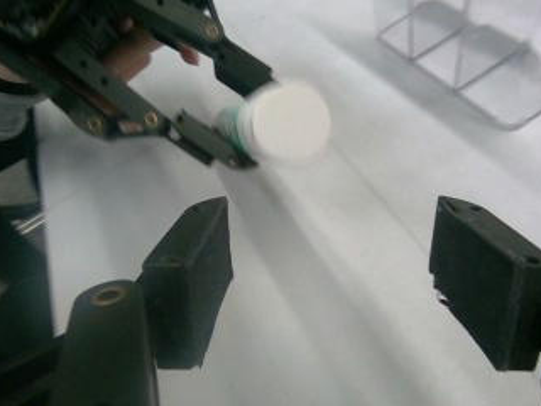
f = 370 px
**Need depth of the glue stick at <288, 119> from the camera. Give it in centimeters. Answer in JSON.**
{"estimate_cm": 12.1}

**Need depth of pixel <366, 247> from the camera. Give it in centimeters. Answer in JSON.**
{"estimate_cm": 18.8}

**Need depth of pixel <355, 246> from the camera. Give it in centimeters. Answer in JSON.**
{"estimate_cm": 19.1}

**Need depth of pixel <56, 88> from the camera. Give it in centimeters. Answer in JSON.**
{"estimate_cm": 15.3}

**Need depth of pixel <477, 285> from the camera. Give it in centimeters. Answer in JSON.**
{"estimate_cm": 7.7}

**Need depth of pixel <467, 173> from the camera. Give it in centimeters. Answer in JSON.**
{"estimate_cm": 18.9}

